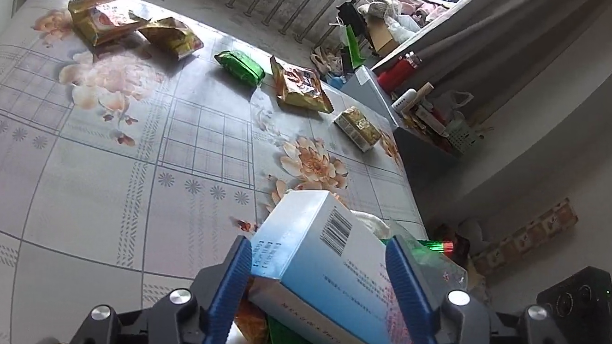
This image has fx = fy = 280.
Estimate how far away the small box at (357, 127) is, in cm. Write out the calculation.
Real size: about 7.6 cm
Edges: (342, 112), (374, 145)
Apparent size = sqrt((374 - 342)^2 + (145 - 112)^2) = 46 px
Depth = focal length * real size / apparent size = 280 * 7.6 / 46 = 46.3 cm
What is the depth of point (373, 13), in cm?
138.2
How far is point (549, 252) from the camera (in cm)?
125.3
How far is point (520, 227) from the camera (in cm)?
145.6
